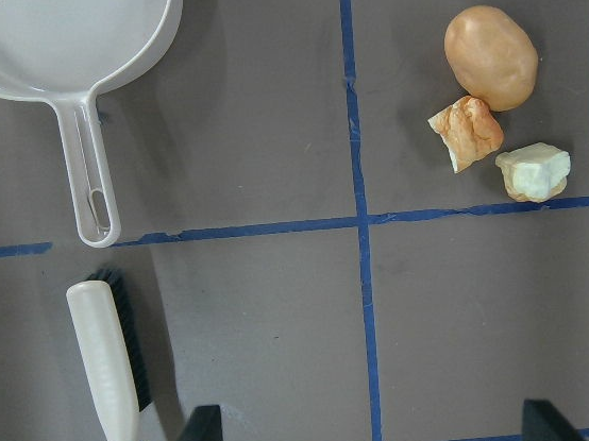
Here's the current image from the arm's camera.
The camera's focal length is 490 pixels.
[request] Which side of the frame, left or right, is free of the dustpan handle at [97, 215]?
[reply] right
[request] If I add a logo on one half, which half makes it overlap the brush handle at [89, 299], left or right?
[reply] left
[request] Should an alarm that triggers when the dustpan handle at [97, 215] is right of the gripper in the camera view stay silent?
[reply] yes
